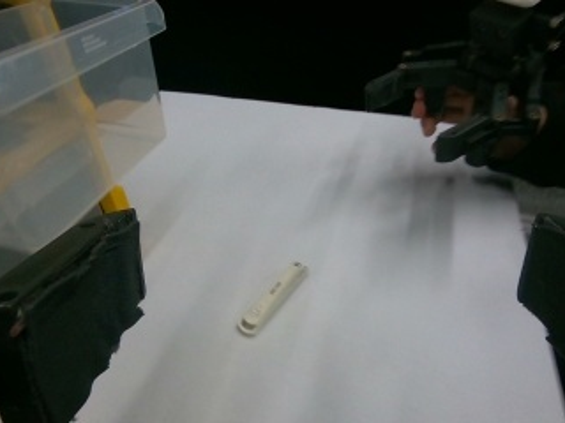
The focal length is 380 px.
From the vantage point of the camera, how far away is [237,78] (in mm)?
639

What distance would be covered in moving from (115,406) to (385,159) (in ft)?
1.149

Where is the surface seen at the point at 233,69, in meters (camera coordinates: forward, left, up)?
(0.632, 0.079, 0.234)

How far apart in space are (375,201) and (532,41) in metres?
0.183

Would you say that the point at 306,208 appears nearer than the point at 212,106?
Yes

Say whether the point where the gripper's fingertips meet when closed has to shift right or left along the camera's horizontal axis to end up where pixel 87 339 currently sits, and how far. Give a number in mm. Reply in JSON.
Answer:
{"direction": "left", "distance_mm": 49}

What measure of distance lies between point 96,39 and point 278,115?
373 mm

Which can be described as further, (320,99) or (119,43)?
(320,99)

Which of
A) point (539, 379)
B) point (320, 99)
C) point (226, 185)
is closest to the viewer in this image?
point (539, 379)

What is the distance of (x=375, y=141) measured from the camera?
470 millimetres

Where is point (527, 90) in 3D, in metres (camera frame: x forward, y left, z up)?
(0.279, -0.183, 0.091)

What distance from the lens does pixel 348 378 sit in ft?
0.800

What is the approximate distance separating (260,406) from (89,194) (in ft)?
0.514

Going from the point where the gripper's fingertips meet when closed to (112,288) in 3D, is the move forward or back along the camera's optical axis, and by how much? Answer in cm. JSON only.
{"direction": "back", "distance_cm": 3.5}

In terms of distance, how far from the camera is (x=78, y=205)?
19.0 cm

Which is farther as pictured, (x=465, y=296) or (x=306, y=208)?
(x=306, y=208)

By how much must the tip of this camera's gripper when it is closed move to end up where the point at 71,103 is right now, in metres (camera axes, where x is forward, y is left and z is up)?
(0.067, 0.111, 0.058)

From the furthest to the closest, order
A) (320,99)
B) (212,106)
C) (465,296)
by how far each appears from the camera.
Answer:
(320,99) → (212,106) → (465,296)

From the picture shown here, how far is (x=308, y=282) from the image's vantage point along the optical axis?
12.01 inches

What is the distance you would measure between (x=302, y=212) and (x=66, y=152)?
226 mm

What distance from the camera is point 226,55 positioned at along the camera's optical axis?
624 mm

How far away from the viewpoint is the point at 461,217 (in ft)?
1.176

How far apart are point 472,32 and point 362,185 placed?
16.8 cm

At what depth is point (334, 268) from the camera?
315 mm

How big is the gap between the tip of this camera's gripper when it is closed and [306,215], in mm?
255

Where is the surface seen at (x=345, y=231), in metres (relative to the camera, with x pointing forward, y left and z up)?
(0.349, -0.058, -0.018)

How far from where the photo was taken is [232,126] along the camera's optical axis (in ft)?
1.676
